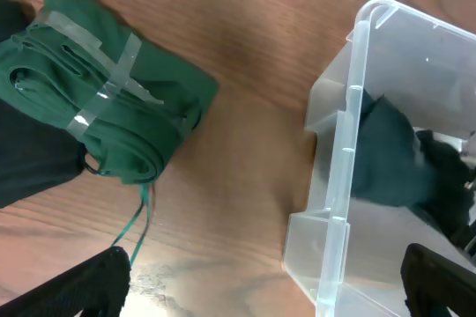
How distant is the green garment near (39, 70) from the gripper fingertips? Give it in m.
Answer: 0.226
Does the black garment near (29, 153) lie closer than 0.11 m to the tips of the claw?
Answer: no
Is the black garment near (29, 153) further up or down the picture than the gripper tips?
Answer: up
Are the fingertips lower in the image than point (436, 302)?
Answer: no
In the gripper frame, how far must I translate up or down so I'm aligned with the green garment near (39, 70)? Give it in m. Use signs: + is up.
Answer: 0.038
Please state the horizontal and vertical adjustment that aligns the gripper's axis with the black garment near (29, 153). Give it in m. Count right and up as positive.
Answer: -0.198, -0.031
